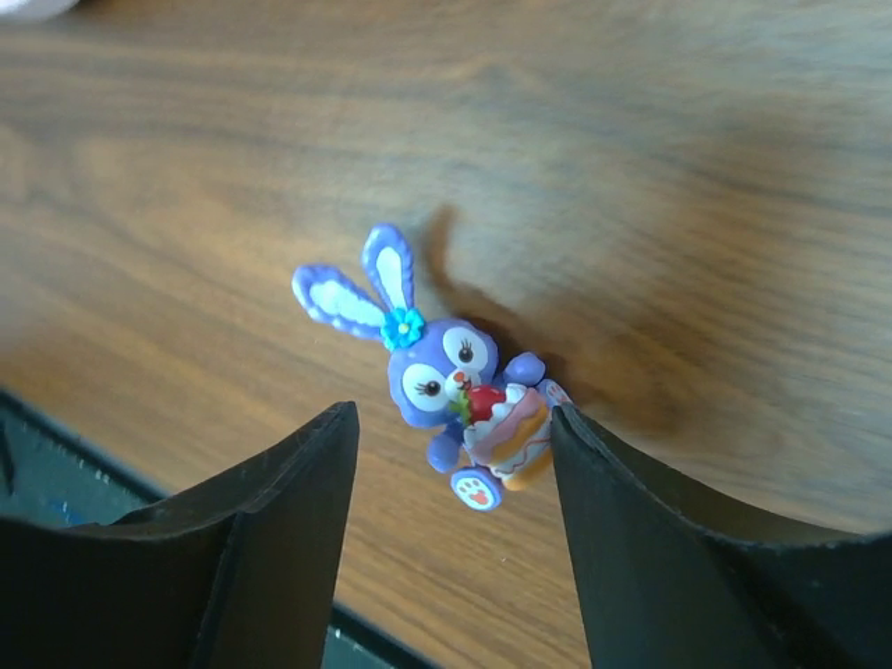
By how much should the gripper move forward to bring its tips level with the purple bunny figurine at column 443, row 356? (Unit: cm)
Measured along the approach axis, the fingertips are short of the purple bunny figurine at column 443, row 356 by 2.0 centimetres.
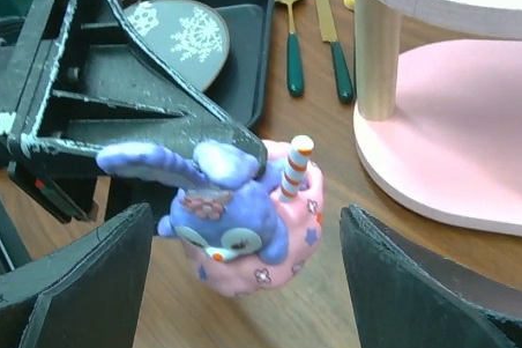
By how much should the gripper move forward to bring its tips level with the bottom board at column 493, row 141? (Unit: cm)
Measured along the approach axis, the fingertips are short of the bottom board at column 493, row 141 by 13.9 centimetres.
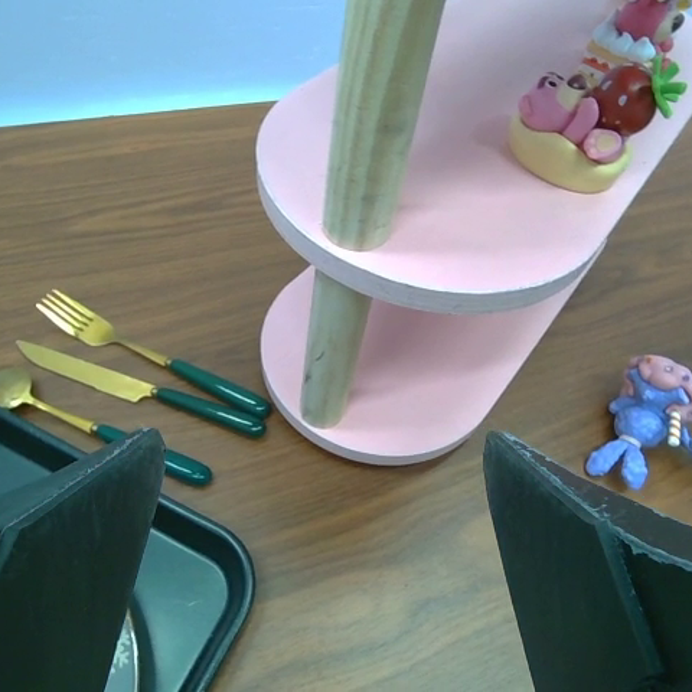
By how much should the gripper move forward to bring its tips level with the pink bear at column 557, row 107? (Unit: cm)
Measured along the approach axis, the fingertips are short of the pink bear at column 557, row 107 by 17.8 centimetres.
